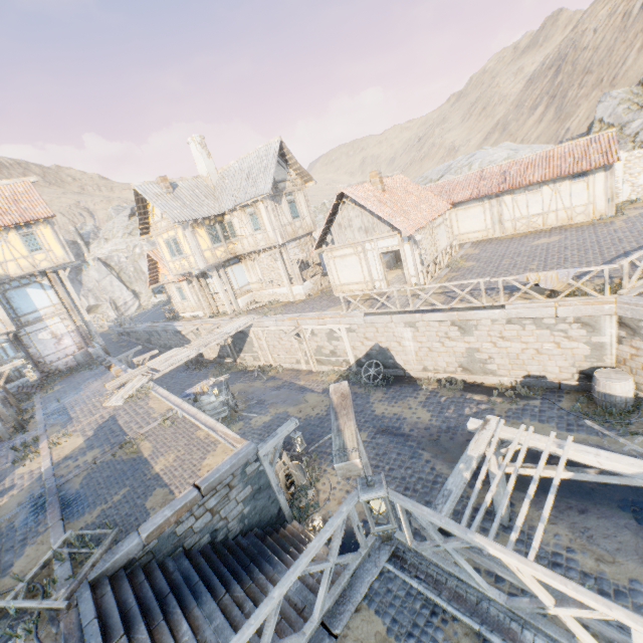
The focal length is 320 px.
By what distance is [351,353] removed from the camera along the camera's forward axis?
1688 centimetres

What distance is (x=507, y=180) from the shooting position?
20.7m

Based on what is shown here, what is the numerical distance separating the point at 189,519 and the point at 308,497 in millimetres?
4186

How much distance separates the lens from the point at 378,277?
18234mm

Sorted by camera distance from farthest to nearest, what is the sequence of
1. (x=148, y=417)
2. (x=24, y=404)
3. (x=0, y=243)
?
(x=0, y=243) > (x=24, y=404) > (x=148, y=417)

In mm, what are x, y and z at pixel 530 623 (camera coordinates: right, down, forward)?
(2460, 3545, 3775)

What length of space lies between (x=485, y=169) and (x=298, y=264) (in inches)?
605

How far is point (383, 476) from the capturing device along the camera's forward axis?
11.3ft

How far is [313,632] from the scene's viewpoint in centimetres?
434

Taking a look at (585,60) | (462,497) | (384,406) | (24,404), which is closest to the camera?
(462,497)

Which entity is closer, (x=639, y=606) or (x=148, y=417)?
(x=639, y=606)

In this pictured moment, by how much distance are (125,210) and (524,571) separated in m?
78.4

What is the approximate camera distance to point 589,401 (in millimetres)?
10961

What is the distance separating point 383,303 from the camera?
16.4 meters

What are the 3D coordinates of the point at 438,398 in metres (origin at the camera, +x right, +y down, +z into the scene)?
(4.89, 3.21, 13.44)

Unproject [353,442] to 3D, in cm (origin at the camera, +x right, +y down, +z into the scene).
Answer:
(33, 125, 331)

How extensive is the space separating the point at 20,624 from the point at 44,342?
839 inches

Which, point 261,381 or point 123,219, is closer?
point 261,381

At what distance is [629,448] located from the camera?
29.6 ft

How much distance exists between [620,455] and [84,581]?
10.4m

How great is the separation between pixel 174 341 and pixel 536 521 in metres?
27.2

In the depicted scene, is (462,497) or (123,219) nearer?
(462,497)

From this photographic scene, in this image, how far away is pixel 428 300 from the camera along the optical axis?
48.8 ft
